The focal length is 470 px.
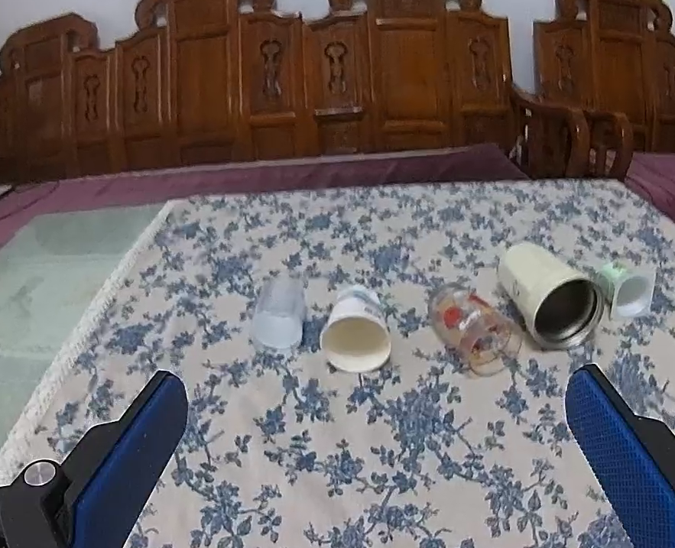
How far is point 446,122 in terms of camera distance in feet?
4.824

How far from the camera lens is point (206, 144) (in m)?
1.518

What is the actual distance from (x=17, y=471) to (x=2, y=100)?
5.953ft

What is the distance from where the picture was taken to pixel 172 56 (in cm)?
144.7

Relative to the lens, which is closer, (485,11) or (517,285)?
(517,285)

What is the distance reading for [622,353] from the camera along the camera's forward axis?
45.7cm

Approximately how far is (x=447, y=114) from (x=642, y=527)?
60.69 inches

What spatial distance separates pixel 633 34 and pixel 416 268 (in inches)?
57.48

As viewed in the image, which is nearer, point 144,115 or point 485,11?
point 485,11

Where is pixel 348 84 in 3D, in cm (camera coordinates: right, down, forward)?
(3.1, -62.0, 145.6)

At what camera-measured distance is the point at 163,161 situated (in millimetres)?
1547

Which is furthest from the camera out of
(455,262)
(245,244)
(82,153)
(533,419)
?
(82,153)

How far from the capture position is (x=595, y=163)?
103.2 centimetres

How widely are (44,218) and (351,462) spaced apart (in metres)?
0.936

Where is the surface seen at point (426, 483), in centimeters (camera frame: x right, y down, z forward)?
(7.0, 17.4, 35.7)

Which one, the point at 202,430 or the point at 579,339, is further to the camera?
the point at 579,339

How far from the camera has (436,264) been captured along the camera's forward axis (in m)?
0.656

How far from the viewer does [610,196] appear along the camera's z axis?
2.724ft

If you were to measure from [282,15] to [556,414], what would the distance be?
1.464m

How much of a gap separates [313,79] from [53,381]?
1271 mm

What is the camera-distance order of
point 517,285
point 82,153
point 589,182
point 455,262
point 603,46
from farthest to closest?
point 82,153, point 603,46, point 589,182, point 455,262, point 517,285

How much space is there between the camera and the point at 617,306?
1.640 ft

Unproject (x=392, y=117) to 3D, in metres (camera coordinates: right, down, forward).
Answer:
(0.177, -0.514, 1.477)
